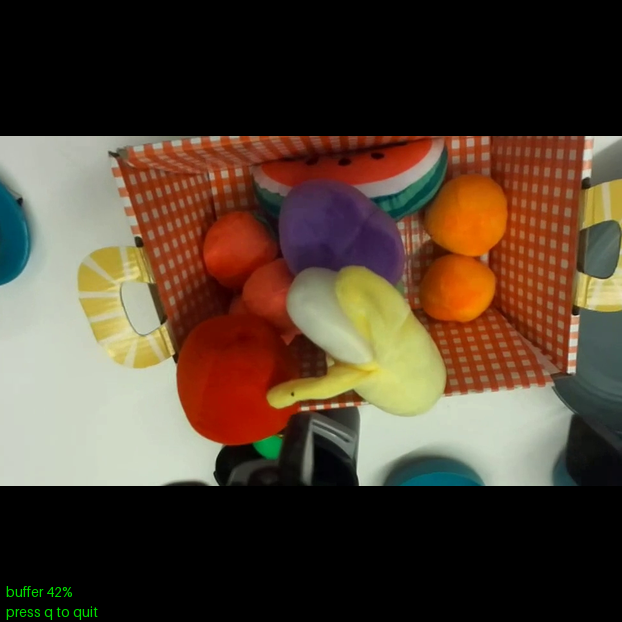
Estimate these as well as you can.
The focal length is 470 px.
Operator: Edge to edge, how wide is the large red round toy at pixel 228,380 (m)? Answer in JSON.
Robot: {"value_m": 0.072}
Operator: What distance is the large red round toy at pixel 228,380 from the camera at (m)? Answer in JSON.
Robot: {"value_m": 0.265}
